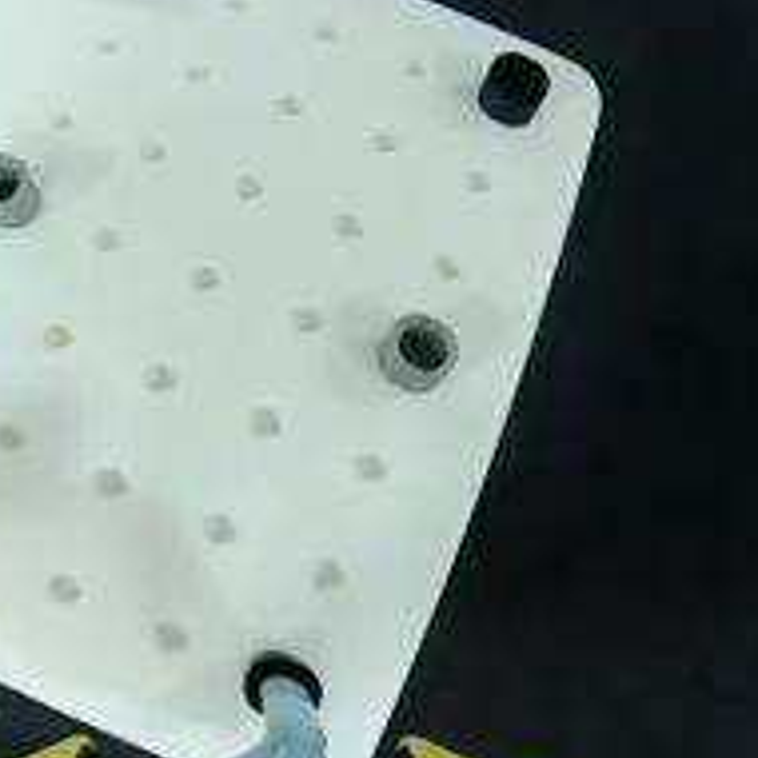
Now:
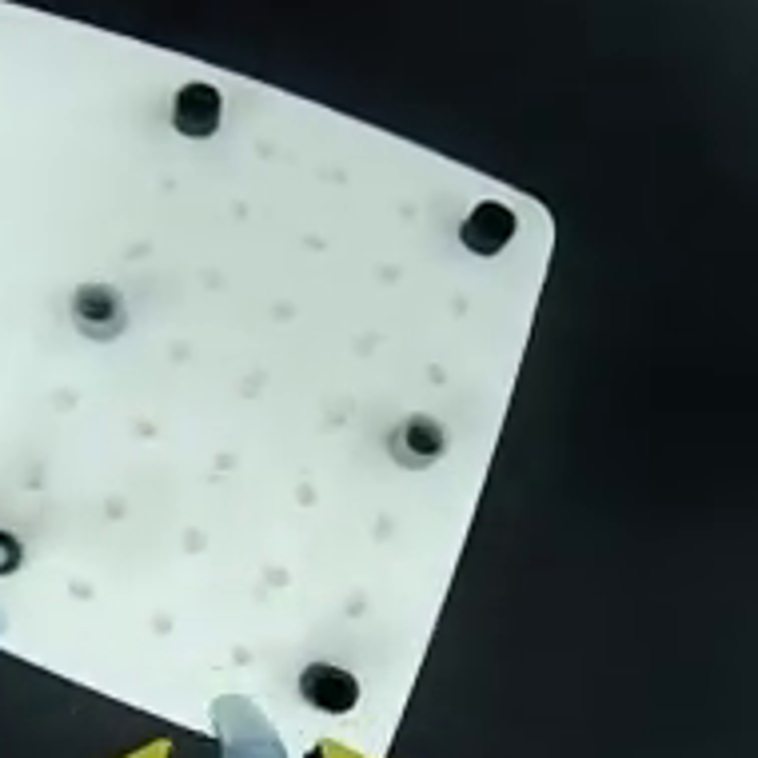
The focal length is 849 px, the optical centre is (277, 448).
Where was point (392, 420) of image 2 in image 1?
[384, 326]
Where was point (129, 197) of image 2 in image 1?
[58, 64]
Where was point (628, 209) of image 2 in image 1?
[685, 86]
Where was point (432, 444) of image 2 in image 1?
[437, 357]
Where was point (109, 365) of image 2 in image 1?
[16, 257]
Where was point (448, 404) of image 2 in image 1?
[461, 305]
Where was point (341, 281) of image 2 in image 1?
[319, 152]
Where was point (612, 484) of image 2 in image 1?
[679, 422]
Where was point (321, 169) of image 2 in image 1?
[298, 24]
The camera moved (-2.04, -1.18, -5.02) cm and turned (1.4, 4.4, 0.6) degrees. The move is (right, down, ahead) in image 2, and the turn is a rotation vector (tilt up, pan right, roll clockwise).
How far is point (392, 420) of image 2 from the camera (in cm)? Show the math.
Same point in image 1: (384, 326)
Lens distortion: small
With the camera's turn undone = (384, 326) rotated by (-1.4, -4.4, -0.6) degrees = (317, 347)
Disparity in x = 317 - 392 = -75 px
Pixels from centre = 317 - 277 = 40 px
Depth = (focal length * move right - pixels from centre * move ahead) / disparity = (849 * (-2.04) - 40 * (-5.02)) / (-75) = (-1731.96 - (-200.8)) / (-75) = -1531.16 / (-75) = 20.4 cm
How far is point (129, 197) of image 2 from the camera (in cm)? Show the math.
Same point in image 1: (58, 64)
Lens distortion: too large to triangulate
Depth ~ 20.6 cm
